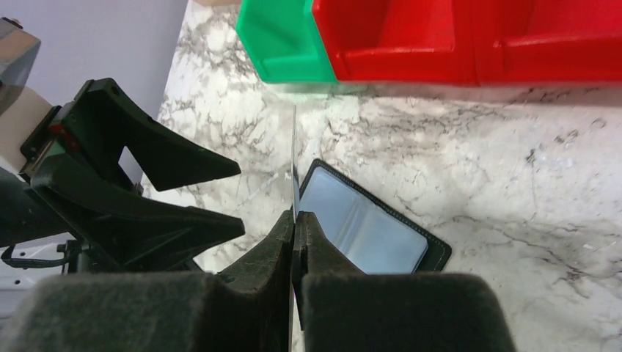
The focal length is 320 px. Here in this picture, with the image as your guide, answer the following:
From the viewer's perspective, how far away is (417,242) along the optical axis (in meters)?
0.236

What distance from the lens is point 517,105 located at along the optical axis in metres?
0.207

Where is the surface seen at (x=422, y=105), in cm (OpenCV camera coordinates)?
(8.7, -5.9, 25.5)

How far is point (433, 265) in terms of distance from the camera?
0.735 ft

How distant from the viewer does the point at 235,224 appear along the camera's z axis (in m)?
0.225

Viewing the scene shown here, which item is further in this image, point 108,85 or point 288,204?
point 288,204

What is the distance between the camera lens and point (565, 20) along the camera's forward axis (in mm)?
192

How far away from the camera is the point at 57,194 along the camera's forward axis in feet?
0.518

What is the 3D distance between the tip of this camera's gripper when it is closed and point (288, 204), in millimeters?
200

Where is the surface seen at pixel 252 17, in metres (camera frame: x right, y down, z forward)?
(-0.063, -0.168, 0.330)

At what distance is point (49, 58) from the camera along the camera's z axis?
1.930ft

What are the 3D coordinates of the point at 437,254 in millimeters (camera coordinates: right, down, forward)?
(88, 54, 224)

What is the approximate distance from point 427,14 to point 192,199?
1.392 ft

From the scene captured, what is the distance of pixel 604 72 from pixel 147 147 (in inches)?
11.34

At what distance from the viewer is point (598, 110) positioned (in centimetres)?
17.8

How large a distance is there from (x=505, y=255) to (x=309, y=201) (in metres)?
0.171

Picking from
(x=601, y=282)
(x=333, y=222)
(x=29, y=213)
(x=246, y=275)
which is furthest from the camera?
(x=333, y=222)

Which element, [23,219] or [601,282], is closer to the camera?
[601,282]

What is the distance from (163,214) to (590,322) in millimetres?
247

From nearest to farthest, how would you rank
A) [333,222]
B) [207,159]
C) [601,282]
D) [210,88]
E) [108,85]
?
1. [601,282]
2. [108,85]
3. [207,159]
4. [333,222]
5. [210,88]

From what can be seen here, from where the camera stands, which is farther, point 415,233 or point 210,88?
point 210,88

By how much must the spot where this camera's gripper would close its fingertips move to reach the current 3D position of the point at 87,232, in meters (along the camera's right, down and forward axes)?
(-0.118, 0.012, 0.024)

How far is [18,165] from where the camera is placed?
167 mm

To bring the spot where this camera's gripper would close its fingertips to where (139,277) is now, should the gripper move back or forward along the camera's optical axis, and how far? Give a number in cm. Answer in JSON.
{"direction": "back", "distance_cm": 11.5}

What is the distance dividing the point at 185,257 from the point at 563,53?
256mm

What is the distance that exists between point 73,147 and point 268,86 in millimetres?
257

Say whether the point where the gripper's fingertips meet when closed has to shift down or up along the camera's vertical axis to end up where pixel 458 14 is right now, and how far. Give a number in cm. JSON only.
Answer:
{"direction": "up", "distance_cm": 11.0}
